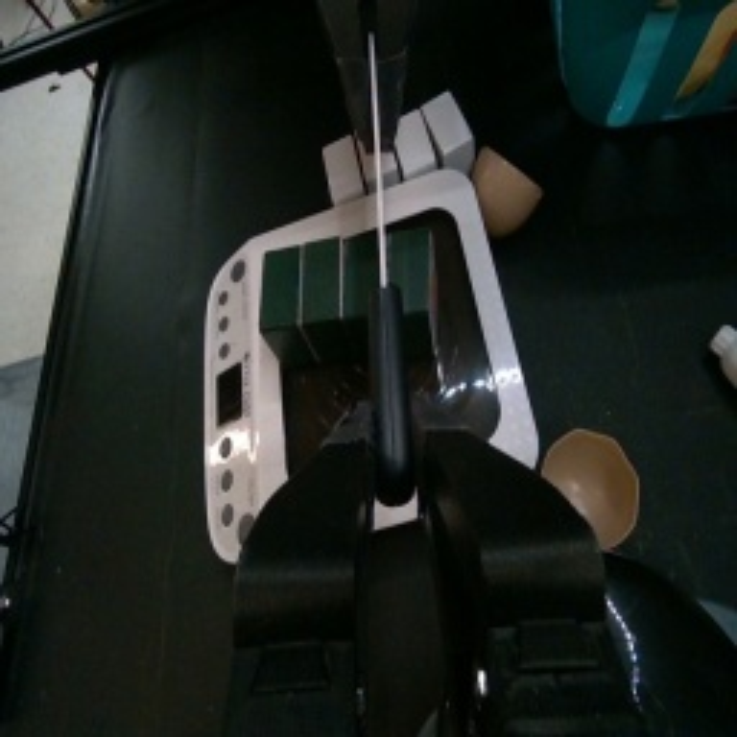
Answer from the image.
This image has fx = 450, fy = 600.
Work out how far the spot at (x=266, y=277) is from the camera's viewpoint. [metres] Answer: 0.270 m
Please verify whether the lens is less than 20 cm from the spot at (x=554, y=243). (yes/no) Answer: no
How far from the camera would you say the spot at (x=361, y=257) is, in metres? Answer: 0.260 m
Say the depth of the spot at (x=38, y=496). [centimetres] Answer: 34.4 cm
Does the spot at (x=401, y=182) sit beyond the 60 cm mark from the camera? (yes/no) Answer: no
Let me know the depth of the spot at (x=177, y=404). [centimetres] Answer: 33.7 cm
